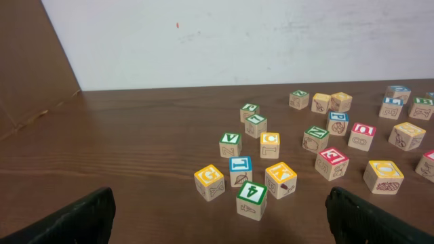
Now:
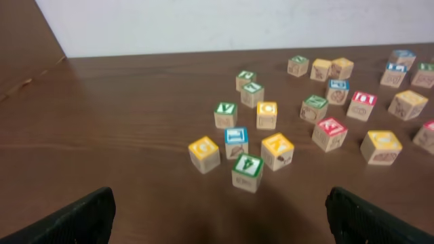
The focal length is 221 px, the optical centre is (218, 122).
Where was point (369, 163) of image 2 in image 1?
[373, 192]
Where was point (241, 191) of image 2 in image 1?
[246, 219]
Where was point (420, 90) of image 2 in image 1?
[418, 122]
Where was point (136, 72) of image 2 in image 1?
[146, 104]
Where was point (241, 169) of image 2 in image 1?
[245, 196]
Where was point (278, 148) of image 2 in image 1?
[281, 176]
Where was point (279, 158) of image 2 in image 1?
[282, 186]
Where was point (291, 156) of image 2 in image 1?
[295, 185]
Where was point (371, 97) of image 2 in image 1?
[371, 128]
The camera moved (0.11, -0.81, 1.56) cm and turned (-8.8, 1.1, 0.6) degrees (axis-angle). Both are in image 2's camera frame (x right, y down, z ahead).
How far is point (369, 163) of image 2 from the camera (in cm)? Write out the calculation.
Same point in image 1: (373, 192)
Lens distortion: small
Without the rotation = (373, 192) rotated by (8.8, -1.1, -0.6) degrees = (362, 154)
Disparity in y = 154 - 163 = -9 px, too small to triangulate
Depth by eye ~ 27.7 cm
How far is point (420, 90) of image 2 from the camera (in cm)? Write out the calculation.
Same point in image 1: (418, 122)
Lens distortion: small
Without the rotation = (418, 122) rotated by (8.8, -1.1, -0.6) degrees = (413, 86)
Disparity in x = 413 - 420 = -7 px, too small to triangulate
Depth by eye ~ 38.4 cm
